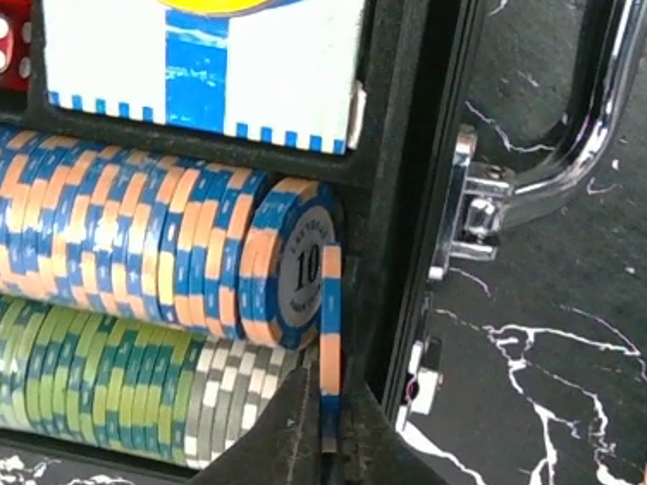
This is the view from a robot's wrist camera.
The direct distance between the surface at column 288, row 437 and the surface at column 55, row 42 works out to four inches.
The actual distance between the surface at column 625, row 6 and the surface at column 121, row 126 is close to four inches.
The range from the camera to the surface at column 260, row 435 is four inches.
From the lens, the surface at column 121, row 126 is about seven inches away.
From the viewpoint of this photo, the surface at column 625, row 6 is six inches away.
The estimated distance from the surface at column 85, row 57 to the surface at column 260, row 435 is four inches.
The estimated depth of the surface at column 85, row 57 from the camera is six inches.
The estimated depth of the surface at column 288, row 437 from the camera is four inches.
